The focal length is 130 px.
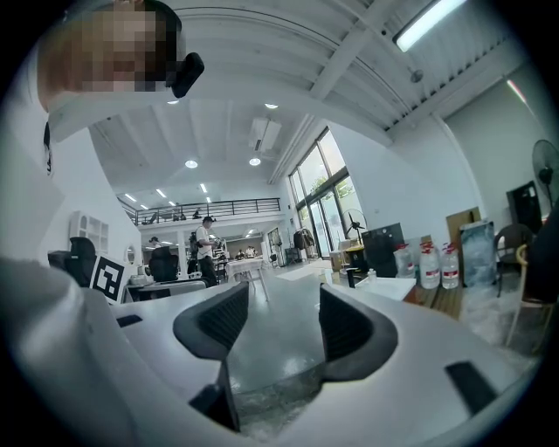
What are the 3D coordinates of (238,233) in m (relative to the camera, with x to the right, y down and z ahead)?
(-2.519, 0.761, 7.618)

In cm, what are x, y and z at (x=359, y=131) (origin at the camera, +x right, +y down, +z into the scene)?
(123.6, -141.5, 166.0)

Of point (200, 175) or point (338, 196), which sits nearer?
point (338, 196)

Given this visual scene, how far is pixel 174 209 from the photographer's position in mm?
5551

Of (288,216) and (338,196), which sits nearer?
(338,196)

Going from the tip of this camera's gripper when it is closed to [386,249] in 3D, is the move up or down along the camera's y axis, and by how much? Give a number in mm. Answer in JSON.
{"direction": "down", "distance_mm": 401}

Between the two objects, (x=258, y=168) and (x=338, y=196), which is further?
(x=258, y=168)

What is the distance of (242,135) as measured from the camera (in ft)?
16.378

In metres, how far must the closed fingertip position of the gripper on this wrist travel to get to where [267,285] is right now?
3.407

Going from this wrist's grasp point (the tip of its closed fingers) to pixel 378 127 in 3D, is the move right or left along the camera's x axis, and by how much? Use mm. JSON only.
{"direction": "right", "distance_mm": 1800}

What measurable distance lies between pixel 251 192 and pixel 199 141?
3560 millimetres

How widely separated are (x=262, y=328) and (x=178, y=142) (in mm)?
7190

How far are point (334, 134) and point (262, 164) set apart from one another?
4321mm

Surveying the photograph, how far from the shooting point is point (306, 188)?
554.5 centimetres

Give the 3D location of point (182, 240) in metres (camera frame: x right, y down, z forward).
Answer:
(-4.485, 0.895, 5.111)

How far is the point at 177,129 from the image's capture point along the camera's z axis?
3896 mm

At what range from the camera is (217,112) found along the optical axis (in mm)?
3786

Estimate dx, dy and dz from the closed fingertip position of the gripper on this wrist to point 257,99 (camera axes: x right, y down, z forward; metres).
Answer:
(-0.240, -1.316, 0.956)

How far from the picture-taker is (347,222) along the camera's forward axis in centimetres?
371.0

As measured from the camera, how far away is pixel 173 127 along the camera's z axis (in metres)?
3.704

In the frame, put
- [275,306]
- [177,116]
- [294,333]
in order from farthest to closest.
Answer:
[177,116], [275,306], [294,333]

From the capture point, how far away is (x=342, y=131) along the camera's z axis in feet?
9.727

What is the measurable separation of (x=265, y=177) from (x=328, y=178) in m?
4.228

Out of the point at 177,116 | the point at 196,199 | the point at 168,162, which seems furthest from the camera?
the point at 196,199

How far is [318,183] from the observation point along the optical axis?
15.575 feet

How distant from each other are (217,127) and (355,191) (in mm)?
5619

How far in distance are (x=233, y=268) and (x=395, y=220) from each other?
316.0 cm
